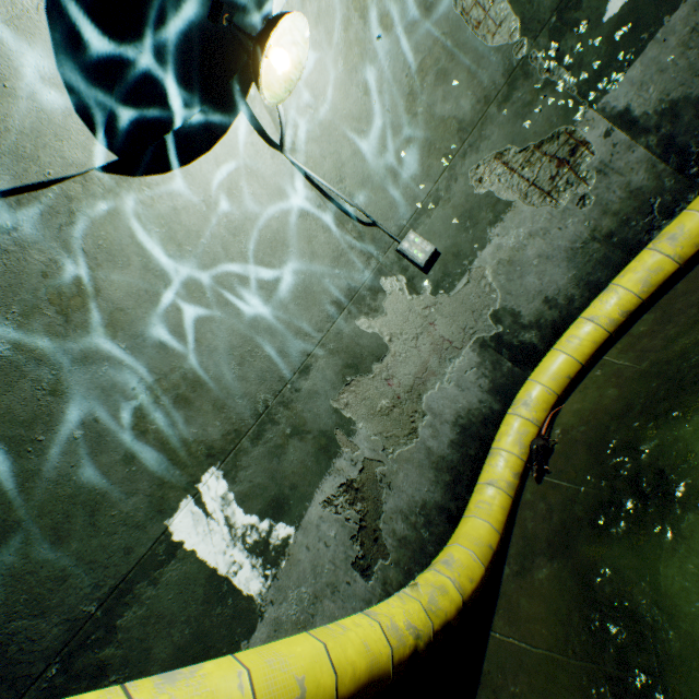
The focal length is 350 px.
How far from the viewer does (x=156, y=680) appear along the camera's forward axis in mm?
1410

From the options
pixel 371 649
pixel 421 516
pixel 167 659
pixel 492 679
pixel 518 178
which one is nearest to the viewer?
pixel 371 649

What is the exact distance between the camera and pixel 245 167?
3158 mm

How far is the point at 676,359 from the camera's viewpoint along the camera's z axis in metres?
3.53

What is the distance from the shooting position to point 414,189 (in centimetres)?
424

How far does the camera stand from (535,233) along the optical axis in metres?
4.31

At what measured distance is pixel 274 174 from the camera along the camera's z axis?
3416mm

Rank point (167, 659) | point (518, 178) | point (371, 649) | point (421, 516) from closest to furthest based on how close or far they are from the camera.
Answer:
point (371, 649) < point (167, 659) < point (421, 516) < point (518, 178)

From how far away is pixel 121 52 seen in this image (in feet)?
5.82

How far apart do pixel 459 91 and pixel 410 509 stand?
4619 millimetres

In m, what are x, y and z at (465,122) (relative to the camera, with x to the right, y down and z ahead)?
(1.34, -2.61, 4.02)

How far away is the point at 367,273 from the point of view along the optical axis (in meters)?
4.35

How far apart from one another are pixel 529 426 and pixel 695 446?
1375 mm

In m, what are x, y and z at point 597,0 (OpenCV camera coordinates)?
(2.49, -3.50, 3.50)

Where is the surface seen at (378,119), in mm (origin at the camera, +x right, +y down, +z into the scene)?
(312, -2481, 3771)

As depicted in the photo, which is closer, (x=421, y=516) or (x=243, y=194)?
(x=243, y=194)

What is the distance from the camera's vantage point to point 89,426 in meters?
2.44

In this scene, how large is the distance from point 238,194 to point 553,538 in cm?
444

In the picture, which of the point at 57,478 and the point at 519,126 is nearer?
the point at 57,478

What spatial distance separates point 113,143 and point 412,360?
348 cm

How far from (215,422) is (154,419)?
535 mm

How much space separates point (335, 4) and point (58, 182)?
2.64 m

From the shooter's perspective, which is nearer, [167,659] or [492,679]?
[167,659]
